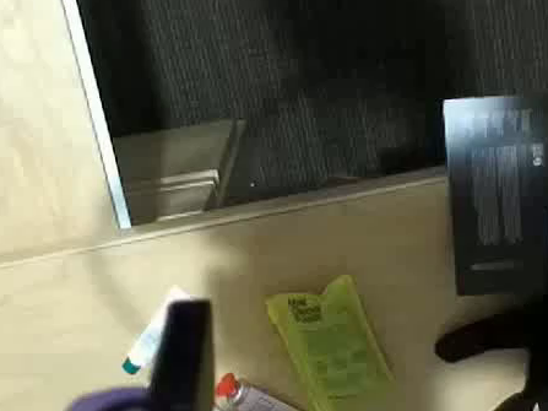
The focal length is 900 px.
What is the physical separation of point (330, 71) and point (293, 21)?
0.303ft

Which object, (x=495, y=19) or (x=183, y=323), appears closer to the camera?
(x=183, y=323)

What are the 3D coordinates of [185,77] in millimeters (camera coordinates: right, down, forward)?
(-134, -193, 1380)

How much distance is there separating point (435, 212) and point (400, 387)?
0.13 metres

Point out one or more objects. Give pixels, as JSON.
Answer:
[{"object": "white tube", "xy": [150, 335]}]

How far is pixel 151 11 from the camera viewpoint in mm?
1352

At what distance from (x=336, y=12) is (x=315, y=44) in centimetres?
5.5

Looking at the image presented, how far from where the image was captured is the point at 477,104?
56.7cm

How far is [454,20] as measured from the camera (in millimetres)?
1334

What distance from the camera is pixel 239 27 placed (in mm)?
1352

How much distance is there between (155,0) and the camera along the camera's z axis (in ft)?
4.42

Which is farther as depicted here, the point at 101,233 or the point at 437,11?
the point at 437,11

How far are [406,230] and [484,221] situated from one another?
2.01 inches

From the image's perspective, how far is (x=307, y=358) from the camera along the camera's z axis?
1.990 feet

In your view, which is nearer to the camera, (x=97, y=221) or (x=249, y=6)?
(x=97, y=221)

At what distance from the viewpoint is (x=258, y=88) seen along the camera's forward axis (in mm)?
1380

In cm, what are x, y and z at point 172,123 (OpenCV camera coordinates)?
(-15.8, -12.7, 140.7)

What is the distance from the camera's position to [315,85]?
4.508 feet
